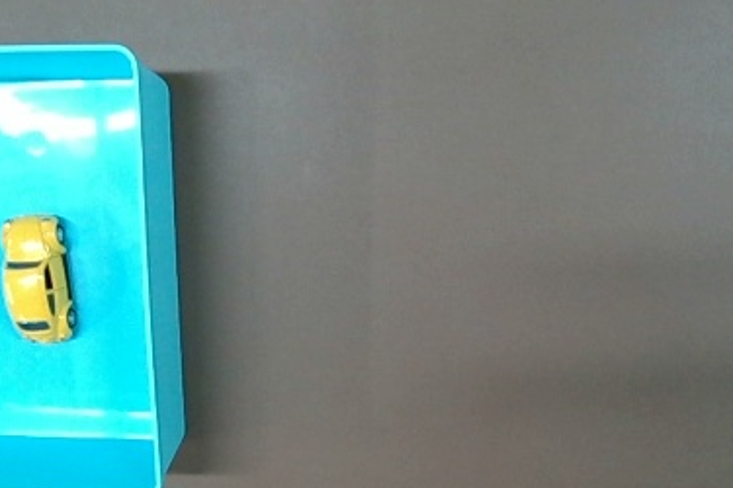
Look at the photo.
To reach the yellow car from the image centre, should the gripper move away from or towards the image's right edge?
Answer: away from
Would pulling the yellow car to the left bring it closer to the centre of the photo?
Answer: no
